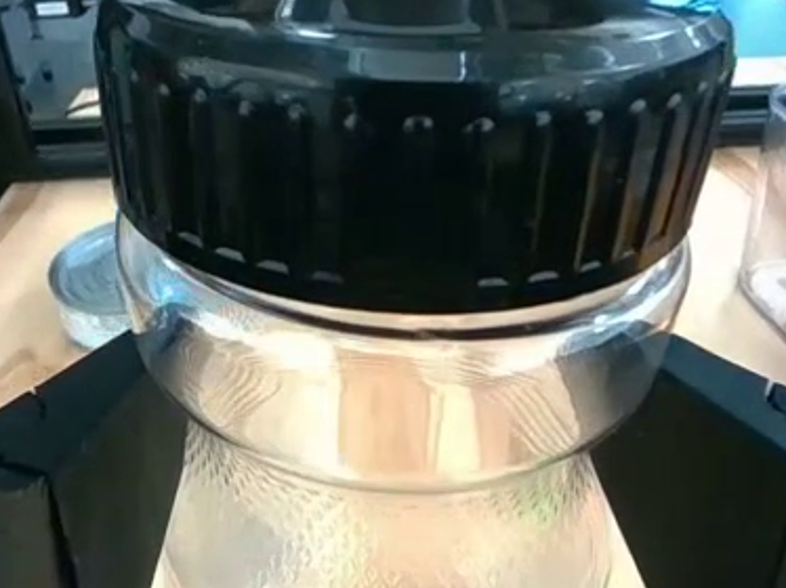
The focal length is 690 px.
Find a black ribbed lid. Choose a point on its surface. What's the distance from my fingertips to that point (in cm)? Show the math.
Where the fingertips would meet: pixel (397, 338), depth ≈ 10.9 cm
Black ribbed lid: pixel (410, 101), depth ≈ 4.8 cm
Forward = object depth - fingertip depth = 4.8 - 10.9 = -6.1 cm
Right of the fingertips ≈ -0.5 cm
Down from the fingertips ≈ -2.7 cm
Total distance = √(forward² + right² + down²) = √((-6.1)² + (-0.5)² + (-2.7)²) = 6.7 cm
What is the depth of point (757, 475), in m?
0.064
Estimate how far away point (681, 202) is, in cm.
6.0
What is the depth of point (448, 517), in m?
0.070
